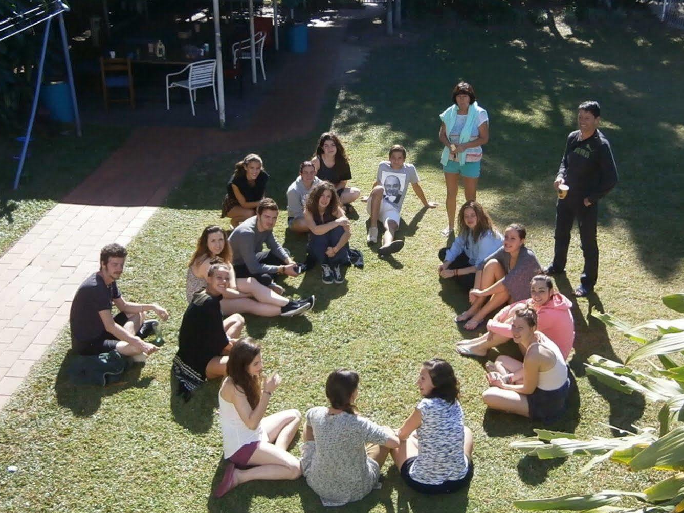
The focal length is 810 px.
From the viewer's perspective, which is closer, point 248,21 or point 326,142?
point 326,142

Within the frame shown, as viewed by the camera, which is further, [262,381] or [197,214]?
[197,214]

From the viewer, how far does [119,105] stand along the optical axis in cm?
1387

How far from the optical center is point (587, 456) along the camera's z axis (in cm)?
536

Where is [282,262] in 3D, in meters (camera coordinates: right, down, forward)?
(-0.57, 0.06, 7.86)

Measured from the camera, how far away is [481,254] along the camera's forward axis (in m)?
7.45

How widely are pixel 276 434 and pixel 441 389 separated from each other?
1.28 m

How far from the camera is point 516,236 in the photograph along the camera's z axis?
6.69 metres

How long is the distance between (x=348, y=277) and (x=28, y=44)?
6464 millimetres

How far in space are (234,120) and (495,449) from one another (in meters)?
8.76

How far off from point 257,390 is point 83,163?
705 cm

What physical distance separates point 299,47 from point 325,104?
476 cm

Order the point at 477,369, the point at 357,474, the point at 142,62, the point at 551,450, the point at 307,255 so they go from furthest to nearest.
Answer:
the point at 142,62 → the point at 307,255 → the point at 477,369 → the point at 357,474 → the point at 551,450

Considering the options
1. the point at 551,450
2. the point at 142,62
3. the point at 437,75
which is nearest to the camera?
the point at 551,450

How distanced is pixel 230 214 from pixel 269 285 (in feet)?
4.62

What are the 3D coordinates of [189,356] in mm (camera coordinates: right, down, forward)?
(-1116, 728, 5958)

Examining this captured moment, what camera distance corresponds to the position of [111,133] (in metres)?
12.3

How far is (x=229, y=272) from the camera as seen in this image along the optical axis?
6459 millimetres

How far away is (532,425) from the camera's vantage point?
5611mm

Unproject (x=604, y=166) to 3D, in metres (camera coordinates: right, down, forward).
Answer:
(2.26, -0.77, 6.89)

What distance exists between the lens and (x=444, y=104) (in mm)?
13952

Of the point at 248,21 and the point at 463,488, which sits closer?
the point at 463,488

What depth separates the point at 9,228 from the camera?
353 inches
